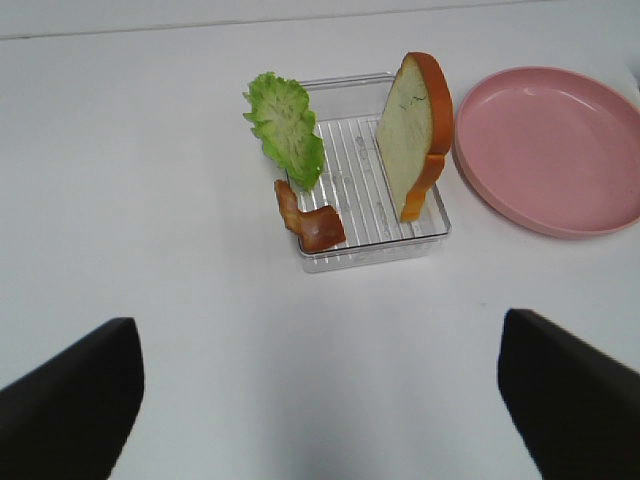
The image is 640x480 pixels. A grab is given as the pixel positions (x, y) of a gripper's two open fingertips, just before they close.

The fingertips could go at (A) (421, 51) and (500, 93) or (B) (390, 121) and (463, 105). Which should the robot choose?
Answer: B

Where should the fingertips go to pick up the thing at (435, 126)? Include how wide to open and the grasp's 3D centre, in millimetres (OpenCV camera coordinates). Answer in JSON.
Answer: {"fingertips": [[385, 94], [471, 136]], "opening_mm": 79, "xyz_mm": [90, -85, 407]}

